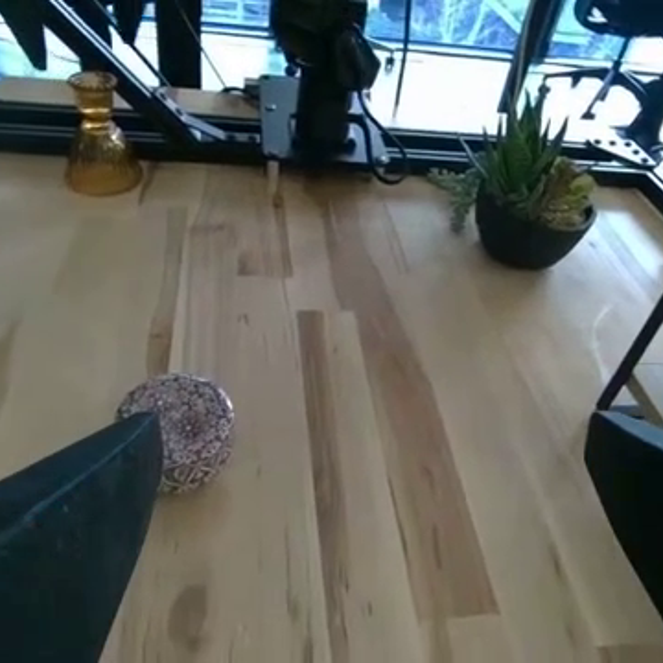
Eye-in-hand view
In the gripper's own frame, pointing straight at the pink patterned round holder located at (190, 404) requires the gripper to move down.
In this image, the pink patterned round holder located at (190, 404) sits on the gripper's left.
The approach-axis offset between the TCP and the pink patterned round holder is 0.19 metres.
